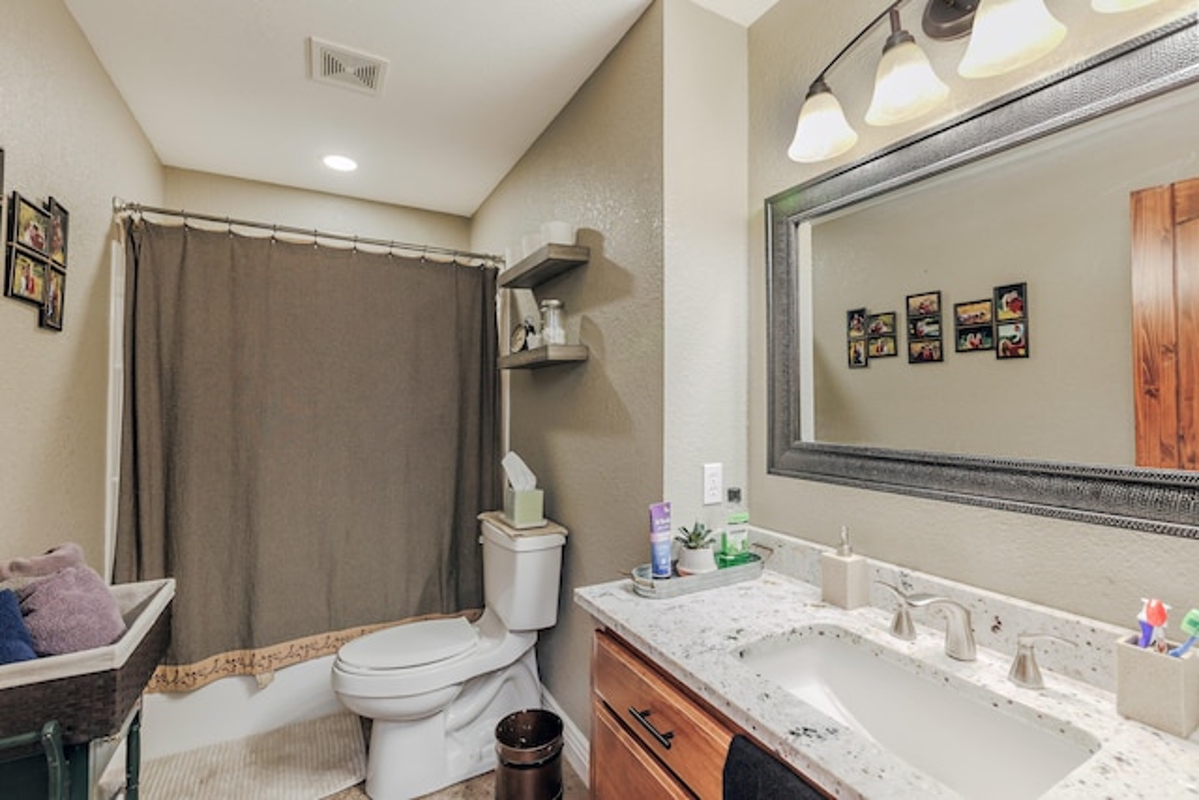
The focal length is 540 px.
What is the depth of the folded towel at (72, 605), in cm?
105.1
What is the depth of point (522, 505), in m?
2.025
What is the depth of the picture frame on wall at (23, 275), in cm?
138.4
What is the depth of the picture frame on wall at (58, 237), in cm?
155.7
